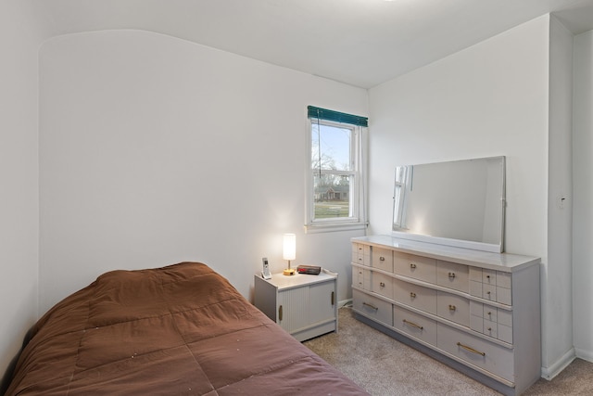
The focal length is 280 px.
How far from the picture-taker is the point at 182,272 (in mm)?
2051

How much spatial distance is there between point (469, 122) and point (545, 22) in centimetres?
81

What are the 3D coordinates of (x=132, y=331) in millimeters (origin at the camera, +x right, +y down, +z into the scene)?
(-819, 668, 1423)

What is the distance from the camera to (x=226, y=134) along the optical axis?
8.50 ft

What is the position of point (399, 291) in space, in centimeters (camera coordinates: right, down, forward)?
(93, 84, 255)

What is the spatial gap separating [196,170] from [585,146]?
3132 millimetres

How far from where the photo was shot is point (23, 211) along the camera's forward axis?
5.08ft

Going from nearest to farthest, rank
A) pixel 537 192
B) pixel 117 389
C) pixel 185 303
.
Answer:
pixel 117 389
pixel 185 303
pixel 537 192

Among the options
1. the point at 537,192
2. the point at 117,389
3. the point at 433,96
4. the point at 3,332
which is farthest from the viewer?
the point at 433,96

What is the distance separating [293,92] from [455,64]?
61.5 inches

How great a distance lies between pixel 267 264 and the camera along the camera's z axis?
2.65m

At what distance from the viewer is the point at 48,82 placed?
1883 millimetres

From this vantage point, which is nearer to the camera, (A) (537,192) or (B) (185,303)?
(B) (185,303)

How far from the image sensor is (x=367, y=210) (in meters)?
3.55

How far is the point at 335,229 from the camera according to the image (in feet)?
10.8

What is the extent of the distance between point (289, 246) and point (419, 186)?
4.80ft

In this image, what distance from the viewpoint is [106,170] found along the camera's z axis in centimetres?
207

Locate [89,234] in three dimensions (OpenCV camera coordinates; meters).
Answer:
(-1.46, 0.26, 2.01)

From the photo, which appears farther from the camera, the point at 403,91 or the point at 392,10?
the point at 403,91

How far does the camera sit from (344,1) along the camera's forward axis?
75.2 inches

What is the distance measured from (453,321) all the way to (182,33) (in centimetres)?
309

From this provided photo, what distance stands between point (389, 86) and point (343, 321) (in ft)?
8.74

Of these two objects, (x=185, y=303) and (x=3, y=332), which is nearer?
(x=3, y=332)
